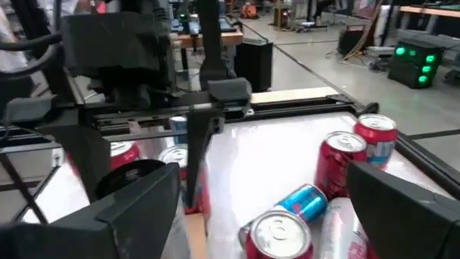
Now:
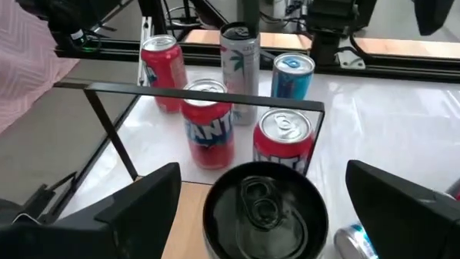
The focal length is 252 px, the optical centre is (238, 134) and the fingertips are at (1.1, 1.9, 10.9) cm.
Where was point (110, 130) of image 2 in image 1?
[29, 198]
